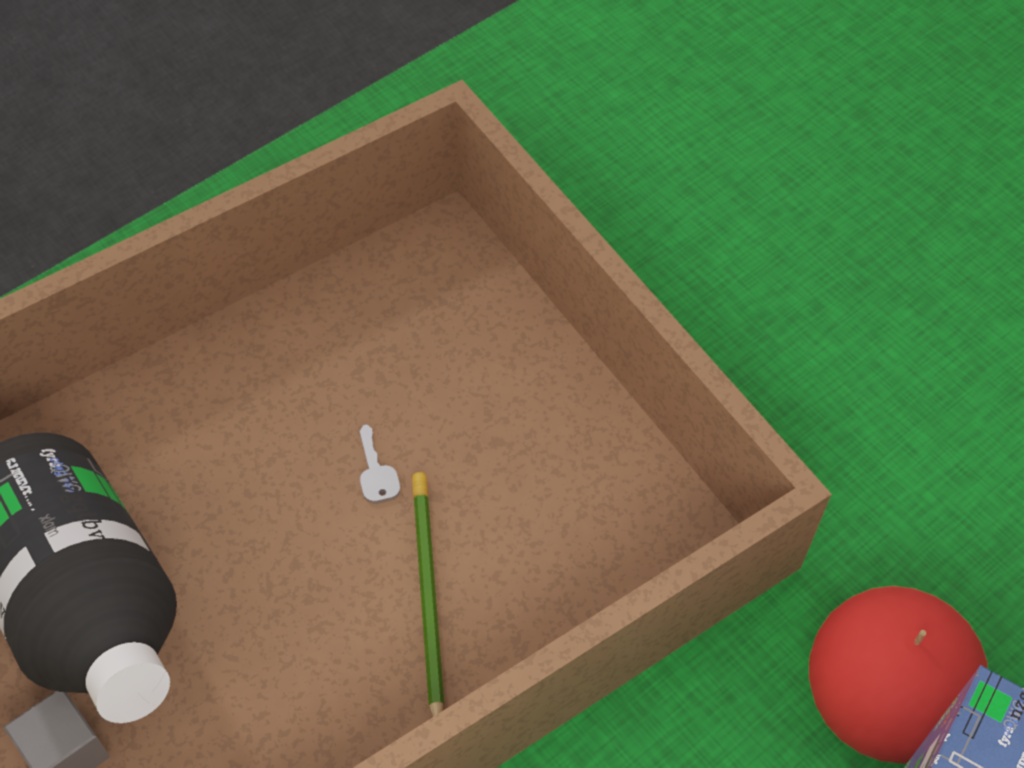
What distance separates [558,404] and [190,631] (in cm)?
21.5

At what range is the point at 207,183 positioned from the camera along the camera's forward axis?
835mm

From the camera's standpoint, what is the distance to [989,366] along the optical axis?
30.50 inches

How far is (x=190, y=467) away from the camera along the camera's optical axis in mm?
731

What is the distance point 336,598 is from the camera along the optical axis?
2.277ft

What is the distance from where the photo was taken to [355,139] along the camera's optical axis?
755 millimetres

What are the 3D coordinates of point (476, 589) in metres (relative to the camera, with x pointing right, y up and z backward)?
(-0.017, -0.098, -0.698)

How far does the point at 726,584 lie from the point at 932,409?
17.9cm

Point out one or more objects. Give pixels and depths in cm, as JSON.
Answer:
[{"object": "pencil", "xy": [428, 594], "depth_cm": 68.8}, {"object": "bottle", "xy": [79, 580], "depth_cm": 59.2}]

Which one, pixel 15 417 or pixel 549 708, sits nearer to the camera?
pixel 549 708

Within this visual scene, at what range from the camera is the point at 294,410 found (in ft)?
2.461

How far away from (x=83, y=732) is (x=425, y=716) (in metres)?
0.149

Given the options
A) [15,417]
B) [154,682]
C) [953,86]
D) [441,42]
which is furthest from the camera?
[441,42]

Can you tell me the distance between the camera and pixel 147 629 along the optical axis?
23.61 inches

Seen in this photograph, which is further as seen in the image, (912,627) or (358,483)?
(358,483)

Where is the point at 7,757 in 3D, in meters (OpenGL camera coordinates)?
(-0.224, -0.166, -0.650)

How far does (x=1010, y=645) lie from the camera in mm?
689

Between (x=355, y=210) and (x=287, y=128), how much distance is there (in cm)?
94.5
